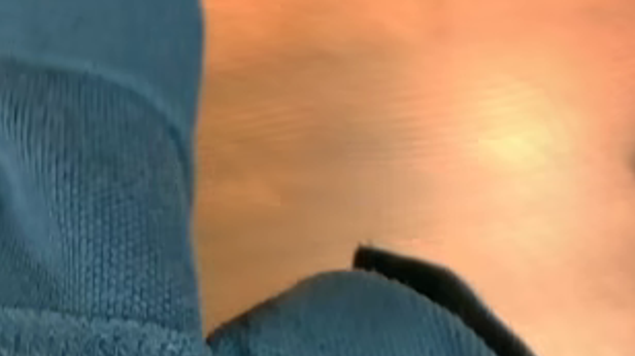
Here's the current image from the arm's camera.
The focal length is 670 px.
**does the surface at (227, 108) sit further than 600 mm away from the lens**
No

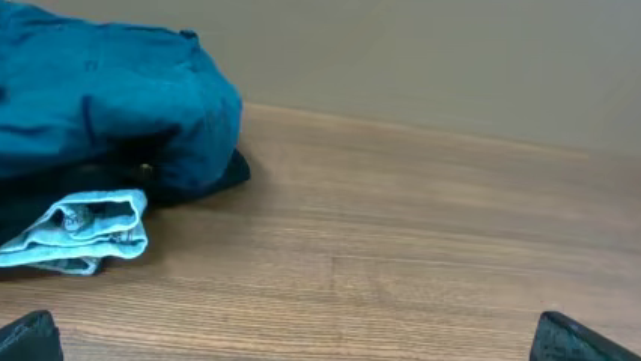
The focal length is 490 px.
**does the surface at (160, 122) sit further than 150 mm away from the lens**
Yes

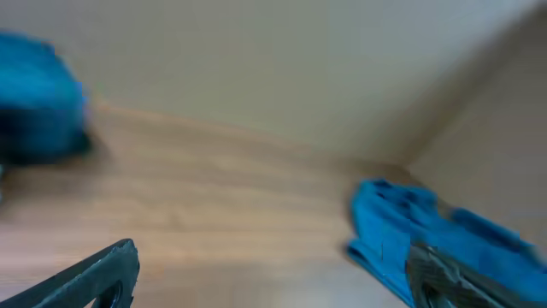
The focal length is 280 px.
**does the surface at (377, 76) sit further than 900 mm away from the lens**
No

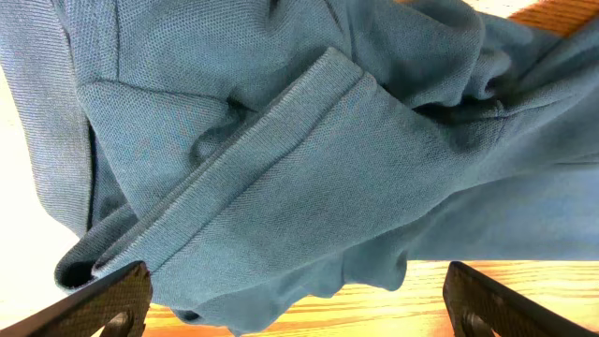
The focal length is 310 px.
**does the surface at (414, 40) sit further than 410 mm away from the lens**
No

